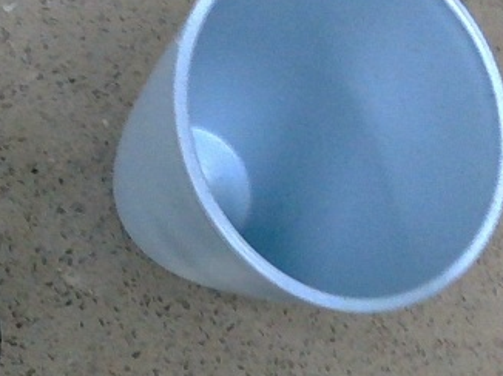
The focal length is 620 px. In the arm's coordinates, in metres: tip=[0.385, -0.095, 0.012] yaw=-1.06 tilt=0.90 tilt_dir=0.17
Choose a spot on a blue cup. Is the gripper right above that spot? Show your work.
Blue cup: pixel (313, 153)
Spot straight below the gripper: (80, 371)
Offset right in the image ≈ 0.057 m
Offset up in the image ≈ 0.067 m
Image right, in the arm's axes = (cos(yaw), sin(yaw)) = (cos(-1.06), sin(-1.06)) = (0.489, -0.872)
Image up, in the arm's axes = (-sin(yaw), cos(yaw)) = (0.872, 0.489)
Move = offset right · image right + offset up · image up = 0.057 · (0.489, -0.872) + 0.067 · (0.872, 0.489) = (0.086, -0.017) m
Target = tip + move = (0.385, -0.095) + (0.086, -0.017) = (0.471, -0.112) m
Length of the move = √(0.086² + (-0.017)²) = 0.088 m
Lined up (within 0.02 m)? 0.088 ≥ 0.02, so no
